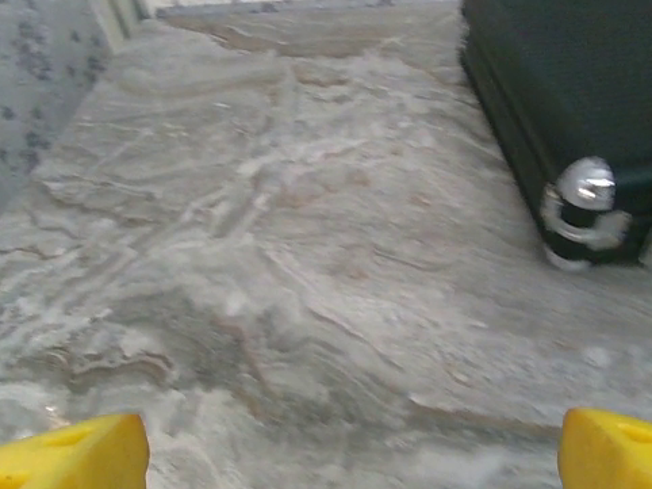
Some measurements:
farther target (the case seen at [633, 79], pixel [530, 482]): the case seen at [633, 79]
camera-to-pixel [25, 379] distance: 10.7 inches
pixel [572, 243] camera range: 9.3 inches
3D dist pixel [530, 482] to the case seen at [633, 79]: 7.6 inches
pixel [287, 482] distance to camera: 8.6 inches
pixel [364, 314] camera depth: 10.5 inches
